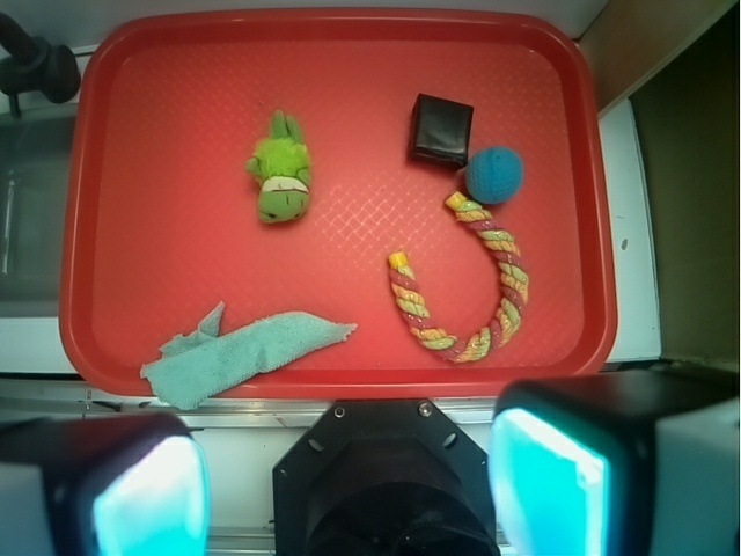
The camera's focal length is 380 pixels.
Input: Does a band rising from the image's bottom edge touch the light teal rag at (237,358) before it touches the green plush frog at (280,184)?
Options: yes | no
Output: yes
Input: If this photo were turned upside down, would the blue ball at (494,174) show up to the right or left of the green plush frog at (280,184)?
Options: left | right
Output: left
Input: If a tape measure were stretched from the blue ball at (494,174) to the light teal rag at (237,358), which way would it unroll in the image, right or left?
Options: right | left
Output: left
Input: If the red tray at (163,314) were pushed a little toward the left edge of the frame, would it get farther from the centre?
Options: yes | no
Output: yes
